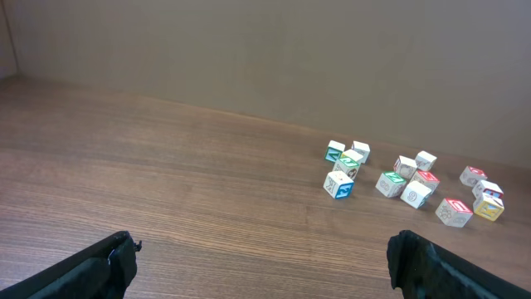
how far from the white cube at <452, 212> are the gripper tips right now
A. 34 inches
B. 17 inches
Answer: B
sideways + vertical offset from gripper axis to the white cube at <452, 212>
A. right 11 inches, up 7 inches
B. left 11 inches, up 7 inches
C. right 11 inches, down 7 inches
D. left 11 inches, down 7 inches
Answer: C
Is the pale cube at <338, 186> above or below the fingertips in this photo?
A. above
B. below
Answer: A
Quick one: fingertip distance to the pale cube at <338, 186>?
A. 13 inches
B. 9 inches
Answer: A
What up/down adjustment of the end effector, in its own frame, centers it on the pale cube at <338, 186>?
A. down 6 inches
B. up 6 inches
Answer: A
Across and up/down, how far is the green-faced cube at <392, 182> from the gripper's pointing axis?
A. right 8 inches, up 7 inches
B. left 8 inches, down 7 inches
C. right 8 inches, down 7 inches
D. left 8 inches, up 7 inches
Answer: C
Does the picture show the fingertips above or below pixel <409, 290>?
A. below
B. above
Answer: B
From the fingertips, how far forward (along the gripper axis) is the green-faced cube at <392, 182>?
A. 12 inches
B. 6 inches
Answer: A
